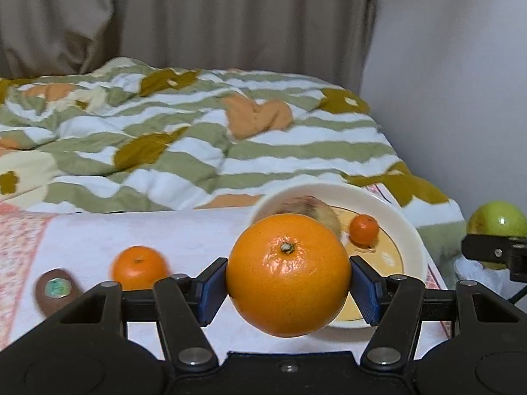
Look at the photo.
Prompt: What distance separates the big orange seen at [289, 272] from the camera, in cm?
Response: 12.0

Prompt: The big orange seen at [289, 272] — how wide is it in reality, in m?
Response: 0.052

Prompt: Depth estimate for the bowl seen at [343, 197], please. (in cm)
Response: 41.0

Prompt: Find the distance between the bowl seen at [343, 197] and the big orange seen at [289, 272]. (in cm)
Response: 29.9

